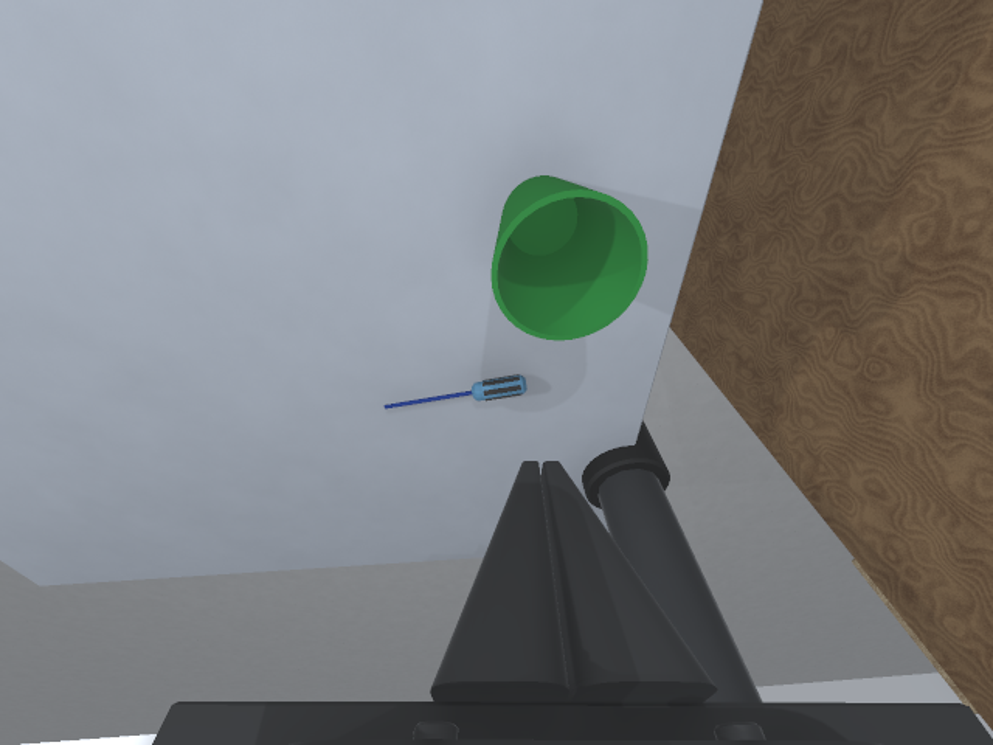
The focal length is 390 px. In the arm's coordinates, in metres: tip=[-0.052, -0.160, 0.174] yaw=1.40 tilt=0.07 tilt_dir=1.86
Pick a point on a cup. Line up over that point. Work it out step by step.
Cup: at (567, 259)
Going straight down, the gripper lands at: (500, 258)
Error right in the picture: about 0.047 m
Error up in the picture: about -0.019 m
Picture right, in the arm's axes = (cos(yaw), sin(yaw)) = (cos(1.40), sin(1.40)) = (0.170, 0.985)
Picture up, in the arm's axes = (-sin(yaw), cos(yaw)) = (-0.985, 0.170)
Move = error right * picture right + error up * picture up = 0.047 * (0.170, 0.985) + (-0.019) * (-0.985, 0.170) = (0.027, 0.043) m
Target = tip + move = (-0.052, -0.160) + (0.027, 0.043) = (-0.025, -0.117) m
Distance to move = sqrt(0.027^2 + 0.043^2) = 0.051 m
Lined up to begin with (within 0.02 m)? 0.051 >= 0.02, so no
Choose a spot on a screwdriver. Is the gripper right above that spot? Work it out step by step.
Screwdriver: at (481, 391)
Going straight down, the gripper lands at: (500, 258)
Error right in the picture: about -0.012 m
Error up in the picture: about -0.134 m
Picture right, in the arm's axes = (cos(yaw), sin(yaw)) = (cos(1.40), sin(1.40)) = (0.170, 0.985)
Picture up, in the arm's axes = (-sin(yaw), cos(yaw)) = (-0.985, 0.170)
Move = error right * picture right + error up * picture up = -0.012 * (0.170, 0.985) + (-0.134) * (-0.985, 0.170) = (0.130, -0.035) m
Target = tip + move = (-0.052, -0.160) + (0.130, -0.035) = (0.078, -0.195) m
Distance to move = sqrt(0.130^2 + (-0.035)^2) = 0.135 m
Lined up (within 0.02 m)? 0.135 >= 0.02, so no
